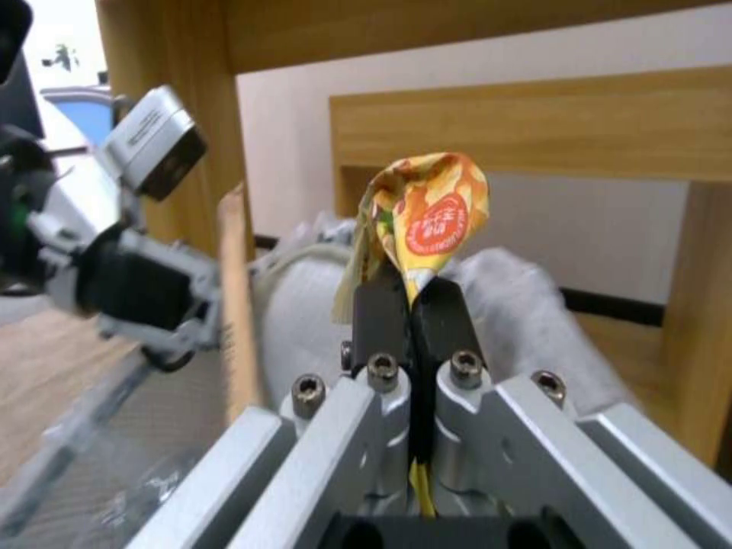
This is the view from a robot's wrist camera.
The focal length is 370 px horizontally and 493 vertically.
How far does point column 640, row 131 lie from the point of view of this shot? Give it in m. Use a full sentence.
Point column 640, row 131 is at a depth of 0.425 metres.
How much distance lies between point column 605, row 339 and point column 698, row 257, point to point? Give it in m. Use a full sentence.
Point column 698, row 257 lies at a distance from point column 605, row 339 of about 0.212 metres.
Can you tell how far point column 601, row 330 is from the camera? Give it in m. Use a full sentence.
The distance from the camera to point column 601, row 330 is 0.777 metres.
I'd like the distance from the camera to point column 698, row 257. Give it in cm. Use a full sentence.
Point column 698, row 257 is at a depth of 56.6 centimetres.
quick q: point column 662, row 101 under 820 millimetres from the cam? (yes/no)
yes
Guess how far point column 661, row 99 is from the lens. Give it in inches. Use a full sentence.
The camera is separated from point column 661, row 99 by 16.2 inches.
